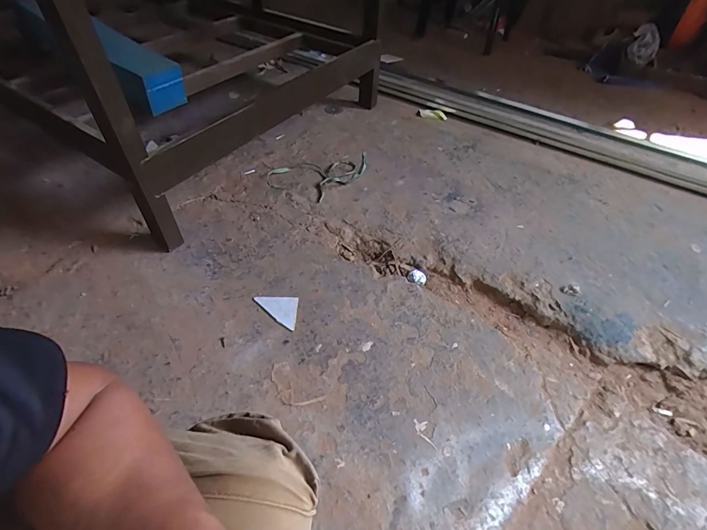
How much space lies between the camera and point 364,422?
2.286ft

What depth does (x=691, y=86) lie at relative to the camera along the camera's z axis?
1814mm

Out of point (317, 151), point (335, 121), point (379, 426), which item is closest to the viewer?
point (379, 426)

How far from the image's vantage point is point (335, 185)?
45.87 inches

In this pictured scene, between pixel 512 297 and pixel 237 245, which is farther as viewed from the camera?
pixel 237 245

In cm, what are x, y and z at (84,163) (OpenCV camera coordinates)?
(-83.1, -31.4, 113.7)

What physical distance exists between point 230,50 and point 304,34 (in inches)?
32.71

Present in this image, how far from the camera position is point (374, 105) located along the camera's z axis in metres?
1.570

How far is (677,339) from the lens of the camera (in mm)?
820

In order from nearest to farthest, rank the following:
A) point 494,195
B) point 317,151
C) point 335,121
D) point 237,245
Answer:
point 237,245
point 494,195
point 317,151
point 335,121

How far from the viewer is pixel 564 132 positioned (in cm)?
141.3

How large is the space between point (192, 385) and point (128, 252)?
0.447 m

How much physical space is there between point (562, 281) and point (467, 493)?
548mm

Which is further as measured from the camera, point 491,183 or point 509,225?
point 491,183

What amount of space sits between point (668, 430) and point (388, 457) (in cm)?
56.6

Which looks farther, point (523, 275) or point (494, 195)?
point (494, 195)

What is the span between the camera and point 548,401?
28.95 inches

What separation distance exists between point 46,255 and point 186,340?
0.481 meters

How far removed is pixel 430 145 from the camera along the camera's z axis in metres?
1.348

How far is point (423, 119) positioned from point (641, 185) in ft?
2.656

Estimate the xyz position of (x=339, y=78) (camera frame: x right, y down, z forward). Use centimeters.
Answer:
(-4.5, -60.4, 119.2)

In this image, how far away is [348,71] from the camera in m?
1.256

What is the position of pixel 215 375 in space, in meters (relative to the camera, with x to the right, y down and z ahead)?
(-0.277, 0.222, 0.741)
